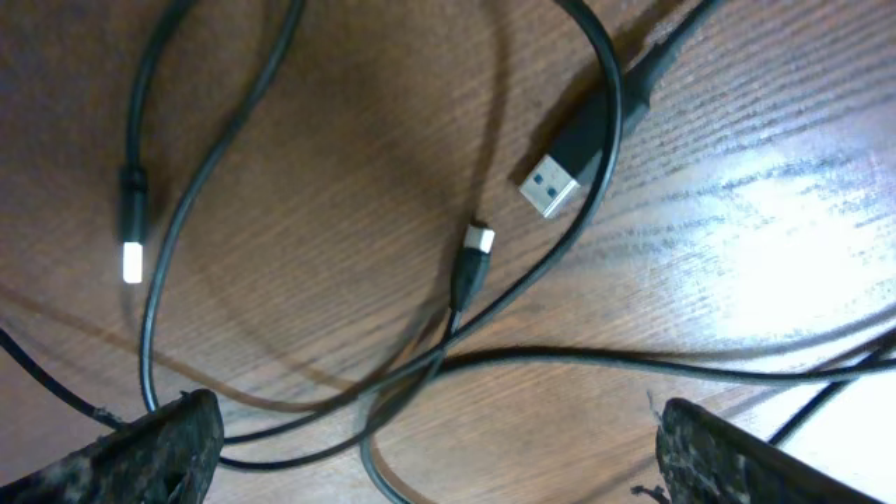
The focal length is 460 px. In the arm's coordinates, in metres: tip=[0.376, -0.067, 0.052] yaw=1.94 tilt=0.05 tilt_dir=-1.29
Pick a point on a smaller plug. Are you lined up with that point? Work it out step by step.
Smaller plug: at (473, 254)
Where the gripper would land: (453, 288)
Offset right in the picture ≈ 0.007 m
Offset up in the picture ≈ 0.011 m
Picture right, in the arm's axes = (cos(yaw), sin(yaw)) = (cos(1.94), sin(1.94)) = (-0.361, 0.933)
Picture up, in the arm's axes = (-sin(yaw), cos(yaw)) = (-0.933, -0.361)
Move = offset right × picture right + offset up × picture up = 0.007 × (-0.361, 0.933) + 0.011 × (-0.933, -0.361) = (-0.013, 0.003) m
Target = tip + move = (0.376, -0.067) + (-0.013, 0.003) = (0.363, -0.064) m
Length of the move = √((-0.013)² + 0.003²) = 0.013 m
Lined up (within 0.02 m)? 0.013 < 0.02, so yes
